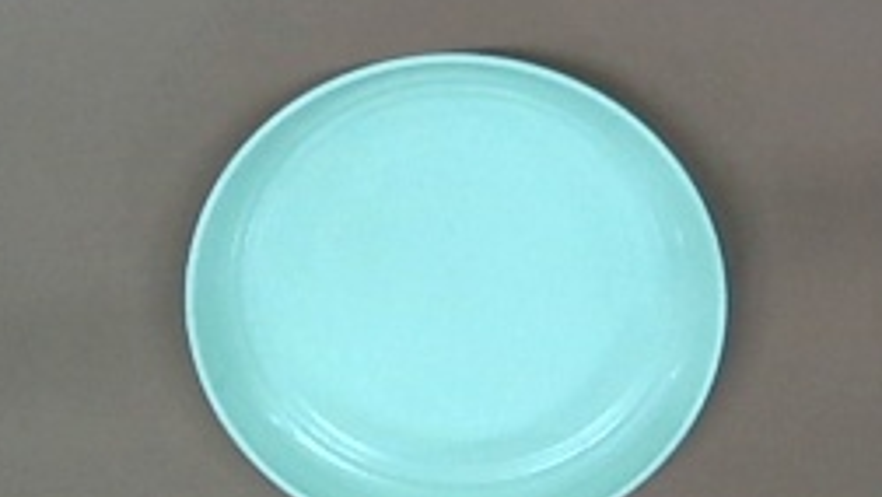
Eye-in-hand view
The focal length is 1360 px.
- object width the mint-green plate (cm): 19.8
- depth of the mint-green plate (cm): 51.7
